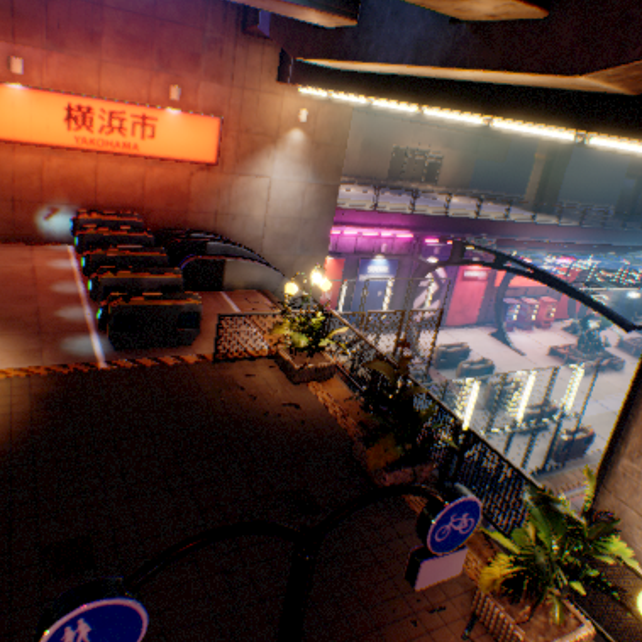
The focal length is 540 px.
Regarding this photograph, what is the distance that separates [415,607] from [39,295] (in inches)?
461

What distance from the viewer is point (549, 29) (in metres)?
7.28

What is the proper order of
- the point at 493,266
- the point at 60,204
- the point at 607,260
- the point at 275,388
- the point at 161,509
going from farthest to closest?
the point at 607,260 → the point at 493,266 → the point at 60,204 → the point at 275,388 → the point at 161,509

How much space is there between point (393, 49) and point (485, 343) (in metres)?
25.1

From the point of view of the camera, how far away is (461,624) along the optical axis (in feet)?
23.2

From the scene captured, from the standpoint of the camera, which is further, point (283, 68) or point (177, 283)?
point (283, 68)

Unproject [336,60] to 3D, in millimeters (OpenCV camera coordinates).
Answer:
(385, -6209, 12472)

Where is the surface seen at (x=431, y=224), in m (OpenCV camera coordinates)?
(6.33, -5.57, 30.24)

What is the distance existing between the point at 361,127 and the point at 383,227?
23.4 m

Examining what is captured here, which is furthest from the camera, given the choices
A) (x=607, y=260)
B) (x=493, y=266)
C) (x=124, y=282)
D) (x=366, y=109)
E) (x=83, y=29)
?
(x=366, y=109)

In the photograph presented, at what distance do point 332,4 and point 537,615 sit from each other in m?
11.6

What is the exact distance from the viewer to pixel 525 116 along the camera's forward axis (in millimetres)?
9468

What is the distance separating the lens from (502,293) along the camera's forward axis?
33.2m

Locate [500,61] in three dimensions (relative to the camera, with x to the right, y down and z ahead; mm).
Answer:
(2824, -4074, 8093)

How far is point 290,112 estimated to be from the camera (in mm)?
19632

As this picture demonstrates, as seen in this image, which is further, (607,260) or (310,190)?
(607,260)

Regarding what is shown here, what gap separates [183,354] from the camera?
12489 mm

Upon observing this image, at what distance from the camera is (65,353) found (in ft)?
38.6

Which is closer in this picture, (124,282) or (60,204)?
(124,282)

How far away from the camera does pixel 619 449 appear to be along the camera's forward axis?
24.6 feet

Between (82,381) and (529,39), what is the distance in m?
9.87

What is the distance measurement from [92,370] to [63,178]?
29.2 ft

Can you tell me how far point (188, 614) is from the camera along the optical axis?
6699 mm
